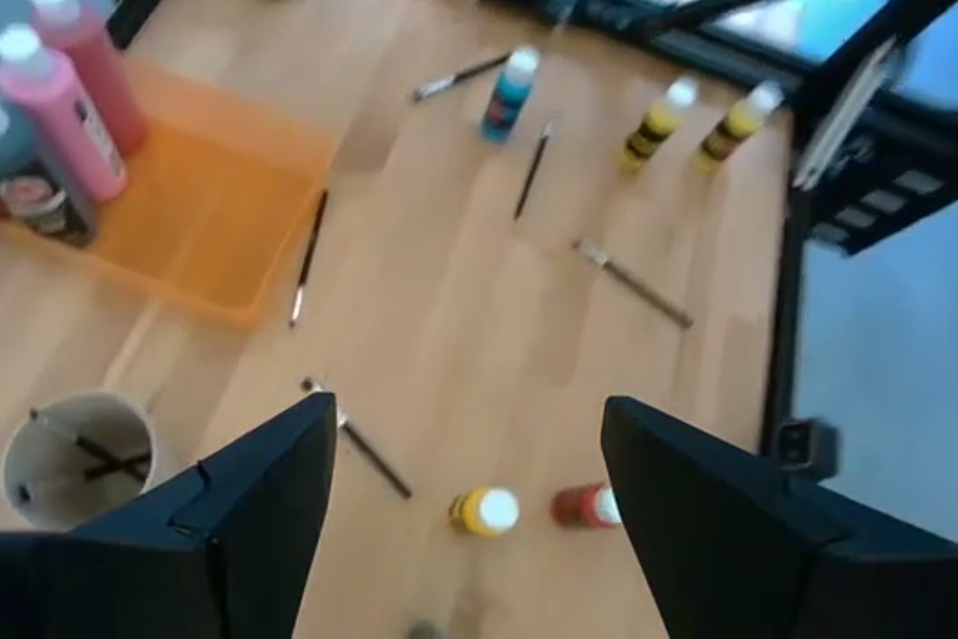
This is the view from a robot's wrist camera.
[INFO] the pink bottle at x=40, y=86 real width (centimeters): 4
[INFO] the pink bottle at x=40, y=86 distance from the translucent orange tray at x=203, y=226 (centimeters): 17
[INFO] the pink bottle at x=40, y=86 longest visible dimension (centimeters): 15
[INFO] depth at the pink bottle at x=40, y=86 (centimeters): 40
